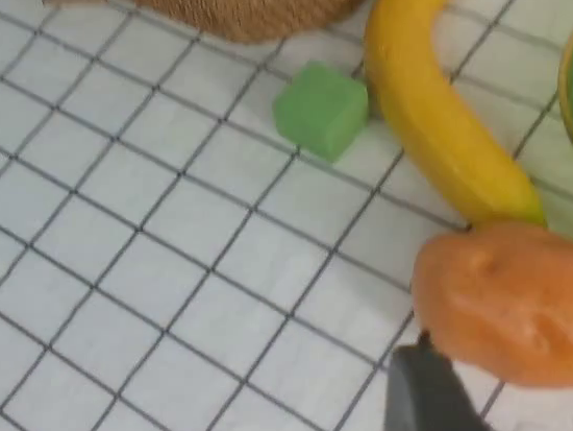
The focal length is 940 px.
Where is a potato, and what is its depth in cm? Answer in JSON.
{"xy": [532, 298], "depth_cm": 36.6}
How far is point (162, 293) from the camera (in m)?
0.477
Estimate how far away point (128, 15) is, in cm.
58.0
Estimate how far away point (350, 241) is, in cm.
46.3
